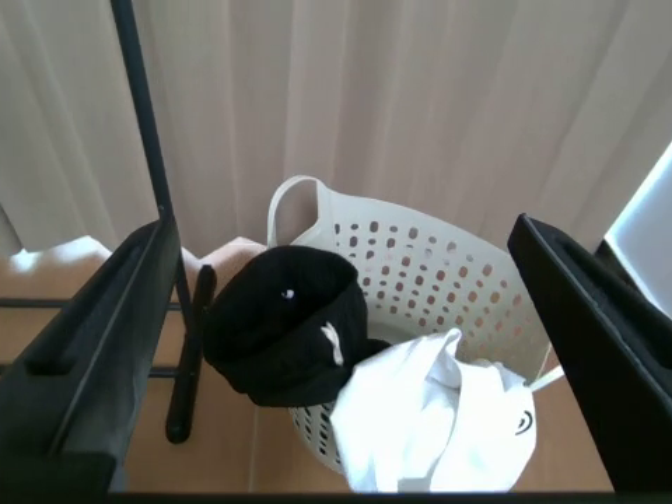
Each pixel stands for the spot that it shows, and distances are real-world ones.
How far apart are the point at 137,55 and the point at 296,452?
2.155ft

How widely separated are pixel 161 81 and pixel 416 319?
0.644m

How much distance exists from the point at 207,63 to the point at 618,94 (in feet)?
2.473

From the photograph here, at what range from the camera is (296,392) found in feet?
1.672

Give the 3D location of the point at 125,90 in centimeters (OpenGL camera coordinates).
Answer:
(-38.8, 29.8, -81.4)

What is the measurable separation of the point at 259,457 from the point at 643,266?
912mm

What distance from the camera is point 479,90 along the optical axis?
84.1 centimetres

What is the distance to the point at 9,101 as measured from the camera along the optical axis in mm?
805

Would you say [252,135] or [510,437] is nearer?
[510,437]

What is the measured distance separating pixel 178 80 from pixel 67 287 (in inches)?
21.98

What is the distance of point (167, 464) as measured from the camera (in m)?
0.746

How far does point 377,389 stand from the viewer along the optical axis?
1.630 ft

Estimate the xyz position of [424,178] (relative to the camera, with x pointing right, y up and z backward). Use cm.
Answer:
(18.7, 15.5, -97.3)

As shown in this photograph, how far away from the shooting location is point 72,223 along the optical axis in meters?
1.026

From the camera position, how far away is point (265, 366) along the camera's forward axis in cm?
50.1

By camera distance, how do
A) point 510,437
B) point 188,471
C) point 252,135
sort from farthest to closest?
point 252,135 → point 188,471 → point 510,437

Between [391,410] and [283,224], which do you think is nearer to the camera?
[391,410]

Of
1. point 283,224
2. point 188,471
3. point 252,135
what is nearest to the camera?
point 188,471

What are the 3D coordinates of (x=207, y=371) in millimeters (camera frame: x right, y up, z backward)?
(-252, -235, -878)

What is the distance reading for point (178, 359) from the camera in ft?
2.920

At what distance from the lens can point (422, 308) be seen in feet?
2.928

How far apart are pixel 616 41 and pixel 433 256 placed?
1.588 ft

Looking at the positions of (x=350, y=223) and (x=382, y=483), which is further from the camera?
(x=350, y=223)
